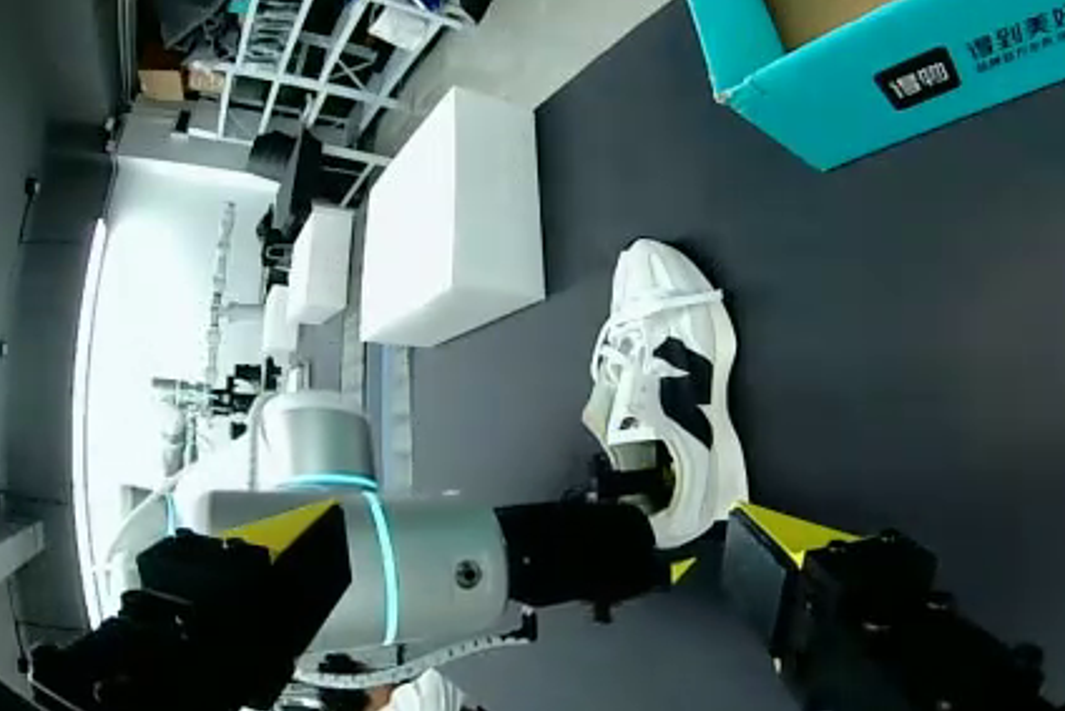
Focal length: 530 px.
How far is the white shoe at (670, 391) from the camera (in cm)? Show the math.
Actual size ~ 12.2 cm
Opposite edges: (592, 398), (727, 387)
Size in the image = sqrt((727 - 592)**2 + (398 - 387)**2) = 135 px
Distance from the camera = focal length * actual size / size in the image = 530 * 12.2 / 135 = 47.9 cm
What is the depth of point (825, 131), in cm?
33.2
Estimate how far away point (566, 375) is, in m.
0.66
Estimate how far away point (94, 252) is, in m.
3.46
